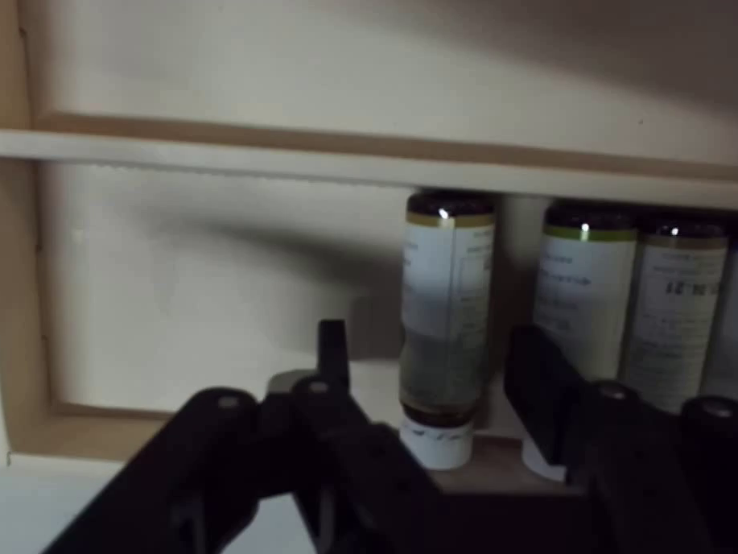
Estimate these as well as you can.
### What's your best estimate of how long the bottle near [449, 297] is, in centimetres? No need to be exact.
I'd guess 8 centimetres.

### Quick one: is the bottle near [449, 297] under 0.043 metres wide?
yes

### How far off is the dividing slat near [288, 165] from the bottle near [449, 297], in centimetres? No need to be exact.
Looks like 6 centimetres.

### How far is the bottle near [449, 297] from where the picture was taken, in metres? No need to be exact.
It's roughly 0.16 metres from the lens.

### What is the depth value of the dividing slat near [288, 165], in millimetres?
Maybe 162 millimetres.

